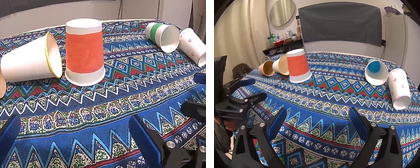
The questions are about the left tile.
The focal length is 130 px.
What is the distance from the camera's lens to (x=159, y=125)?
0.545 feet

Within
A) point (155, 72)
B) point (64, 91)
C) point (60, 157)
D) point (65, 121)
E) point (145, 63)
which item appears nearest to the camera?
point (60, 157)

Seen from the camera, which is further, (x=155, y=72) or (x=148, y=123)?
(x=155, y=72)

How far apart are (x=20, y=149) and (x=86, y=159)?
7.6 cm

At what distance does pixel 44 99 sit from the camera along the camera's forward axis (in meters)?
0.181

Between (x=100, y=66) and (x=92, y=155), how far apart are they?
0.130 metres

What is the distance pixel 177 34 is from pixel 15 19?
107.3 centimetres

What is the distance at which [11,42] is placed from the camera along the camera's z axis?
335 mm

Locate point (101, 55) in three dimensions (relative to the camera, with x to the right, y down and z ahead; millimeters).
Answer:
(-2, -43, 201)

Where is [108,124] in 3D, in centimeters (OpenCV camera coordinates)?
(0.8, 5.0, 16.3)

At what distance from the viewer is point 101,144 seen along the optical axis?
0.142 metres

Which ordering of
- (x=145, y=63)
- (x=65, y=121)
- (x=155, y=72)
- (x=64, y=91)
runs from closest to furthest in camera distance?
(x=65, y=121) < (x=64, y=91) < (x=155, y=72) < (x=145, y=63)

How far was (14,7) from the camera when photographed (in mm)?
738

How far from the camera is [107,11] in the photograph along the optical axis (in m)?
1.138

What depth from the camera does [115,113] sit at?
177mm

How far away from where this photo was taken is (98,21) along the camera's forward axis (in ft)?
0.611

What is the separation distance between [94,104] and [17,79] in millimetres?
128

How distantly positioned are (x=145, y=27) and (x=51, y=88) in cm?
38.7

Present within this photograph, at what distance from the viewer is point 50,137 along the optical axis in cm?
13.9

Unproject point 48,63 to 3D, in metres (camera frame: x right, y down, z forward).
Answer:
(-0.071, -0.027, 0.166)

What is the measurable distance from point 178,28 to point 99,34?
0.507 metres

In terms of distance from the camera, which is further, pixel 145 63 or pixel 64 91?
pixel 145 63

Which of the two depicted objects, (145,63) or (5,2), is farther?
(5,2)
